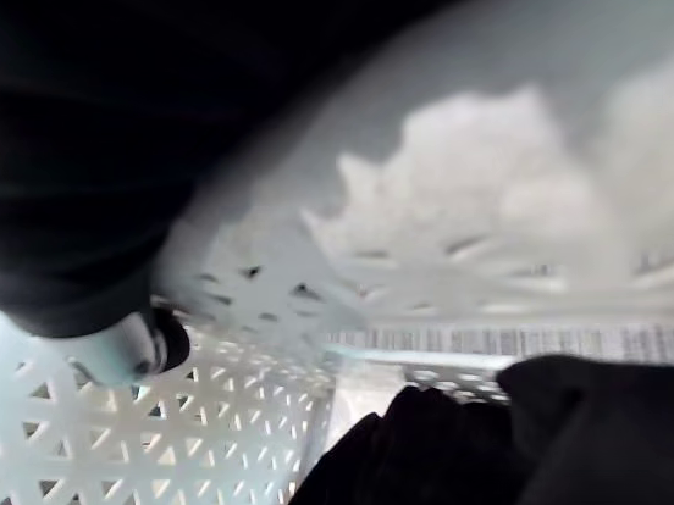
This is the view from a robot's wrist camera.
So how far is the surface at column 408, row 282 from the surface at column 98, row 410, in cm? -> 10.3 centimetres
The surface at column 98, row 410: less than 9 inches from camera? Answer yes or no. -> Yes
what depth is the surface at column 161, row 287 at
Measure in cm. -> 8.9 centimetres
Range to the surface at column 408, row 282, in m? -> 0.069 metres
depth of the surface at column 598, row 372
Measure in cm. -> 6.1 centimetres
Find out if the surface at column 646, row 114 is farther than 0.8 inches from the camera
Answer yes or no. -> Yes
